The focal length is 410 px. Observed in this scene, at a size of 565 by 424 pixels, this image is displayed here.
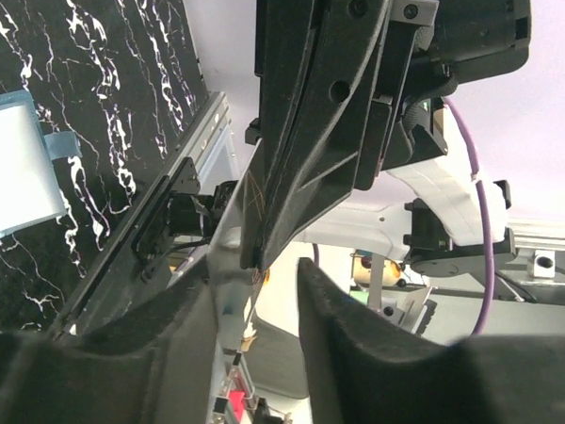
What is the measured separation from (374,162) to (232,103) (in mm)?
622

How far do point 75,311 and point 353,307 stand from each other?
0.41 meters

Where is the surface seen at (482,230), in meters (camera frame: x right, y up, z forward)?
(0.209, -0.019, 0.435)

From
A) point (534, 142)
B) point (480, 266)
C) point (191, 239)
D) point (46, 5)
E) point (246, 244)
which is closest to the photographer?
point (246, 244)

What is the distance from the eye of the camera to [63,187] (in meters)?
0.39

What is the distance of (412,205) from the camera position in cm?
51.6

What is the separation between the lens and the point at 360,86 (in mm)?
188

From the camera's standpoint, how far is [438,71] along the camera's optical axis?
26.6 centimetres

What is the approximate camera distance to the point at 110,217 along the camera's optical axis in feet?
1.52

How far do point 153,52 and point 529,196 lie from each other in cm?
74.2

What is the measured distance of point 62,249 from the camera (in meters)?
0.39

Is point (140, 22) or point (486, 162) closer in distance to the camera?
point (140, 22)

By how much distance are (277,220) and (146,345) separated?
0.11m

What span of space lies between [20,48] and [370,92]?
30.6cm

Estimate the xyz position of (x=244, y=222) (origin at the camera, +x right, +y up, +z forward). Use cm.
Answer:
(-1.6, -0.4, 16.8)

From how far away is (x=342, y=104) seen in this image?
6.74 inches

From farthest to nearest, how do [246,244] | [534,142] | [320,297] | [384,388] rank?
[534,142]
[246,244]
[320,297]
[384,388]

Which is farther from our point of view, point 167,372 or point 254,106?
point 254,106

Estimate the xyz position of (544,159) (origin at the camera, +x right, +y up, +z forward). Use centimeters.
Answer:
(47.5, 9.5, 75.3)

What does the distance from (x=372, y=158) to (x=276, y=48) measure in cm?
7.5

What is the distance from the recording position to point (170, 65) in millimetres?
580

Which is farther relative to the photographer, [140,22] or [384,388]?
[140,22]

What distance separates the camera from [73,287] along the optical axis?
16.20 inches
